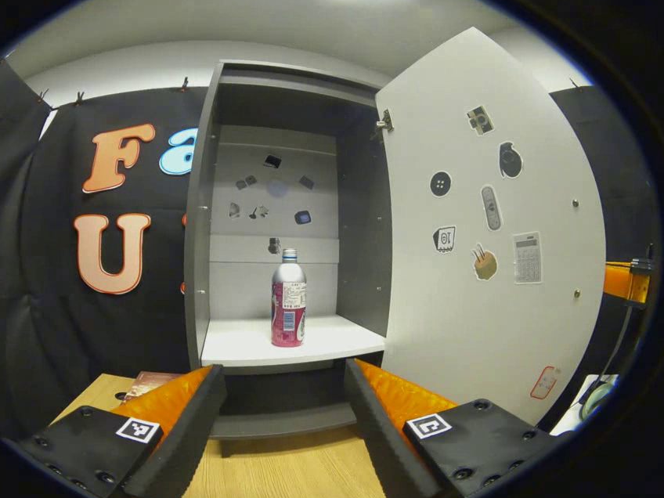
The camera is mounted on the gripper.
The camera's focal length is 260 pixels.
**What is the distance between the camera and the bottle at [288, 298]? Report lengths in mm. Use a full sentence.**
The estimated depth of the bottle at [288, 298] from the camera is 417 mm.

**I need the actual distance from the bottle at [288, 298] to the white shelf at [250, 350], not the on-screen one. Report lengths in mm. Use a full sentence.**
The real-world distance between the bottle at [288, 298] and the white shelf at [250, 350] is approximately 125 mm.

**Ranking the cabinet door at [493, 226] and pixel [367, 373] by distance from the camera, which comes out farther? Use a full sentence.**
Given the cabinet door at [493, 226] and pixel [367, 373], the farther one from the lens is the cabinet door at [493, 226].

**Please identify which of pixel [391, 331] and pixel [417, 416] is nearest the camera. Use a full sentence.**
Between pixel [417, 416] and pixel [391, 331], the nearer to the camera turns out to be pixel [417, 416].

